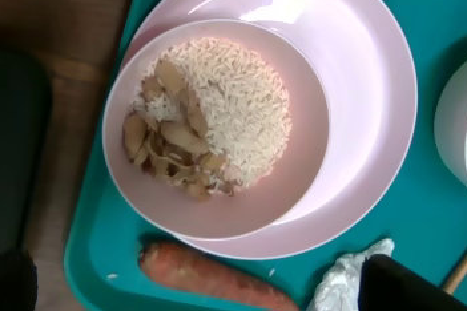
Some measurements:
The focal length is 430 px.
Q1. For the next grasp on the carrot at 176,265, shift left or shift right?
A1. Pretty sure it's left.

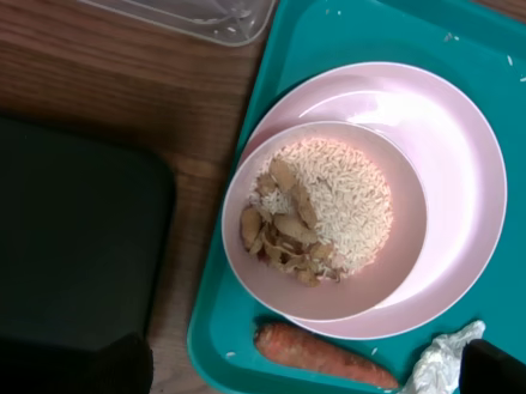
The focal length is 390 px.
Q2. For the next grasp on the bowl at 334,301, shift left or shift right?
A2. Pretty sure it's right.

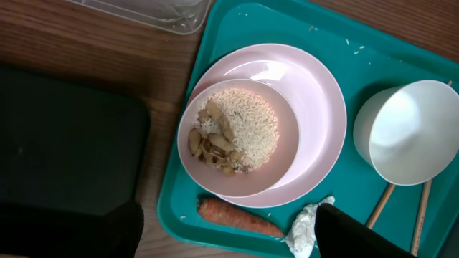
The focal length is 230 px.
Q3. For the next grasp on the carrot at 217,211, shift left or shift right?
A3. Pretty sure it's left.

